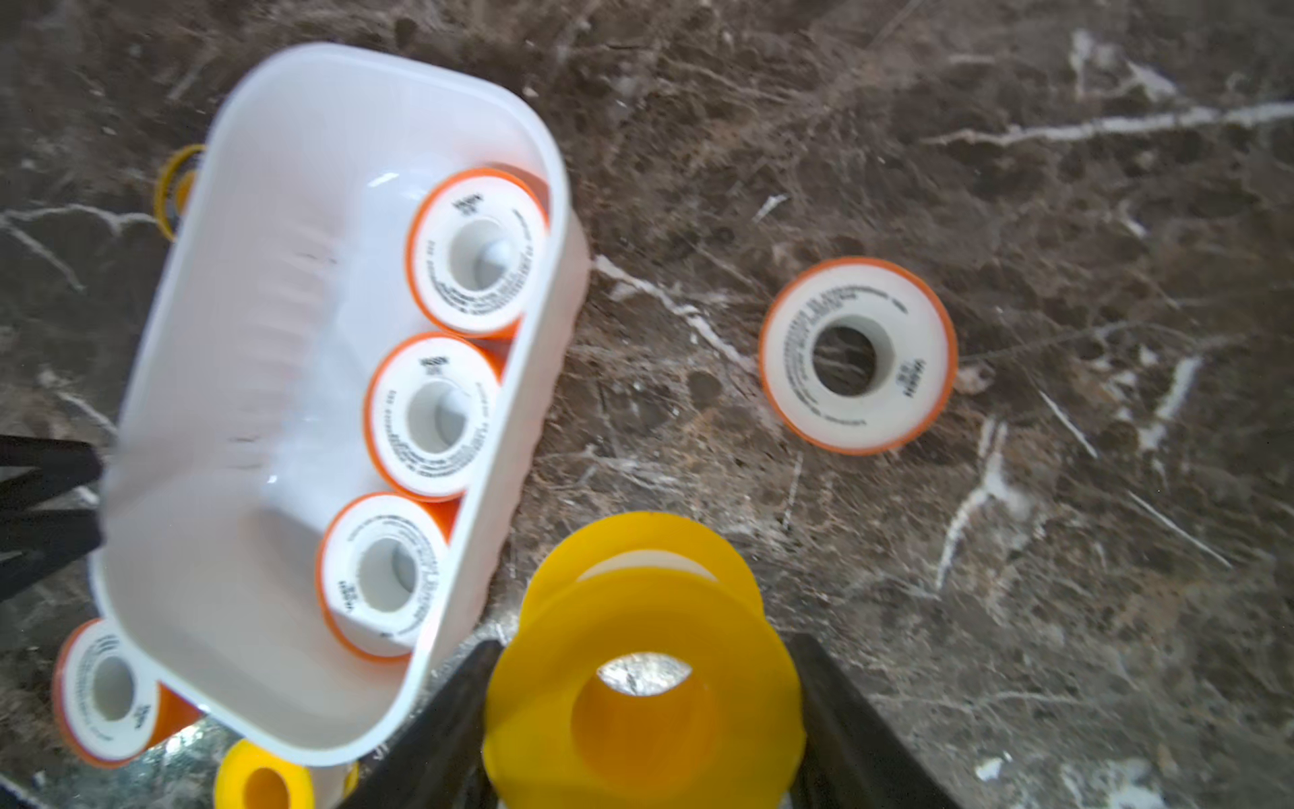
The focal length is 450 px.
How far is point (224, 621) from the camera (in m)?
0.20
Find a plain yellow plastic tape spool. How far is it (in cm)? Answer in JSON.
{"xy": [586, 745], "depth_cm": 7.8}
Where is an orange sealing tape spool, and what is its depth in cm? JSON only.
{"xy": [865, 296], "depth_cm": 17.8}
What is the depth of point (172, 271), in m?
0.19
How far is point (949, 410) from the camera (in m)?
0.19
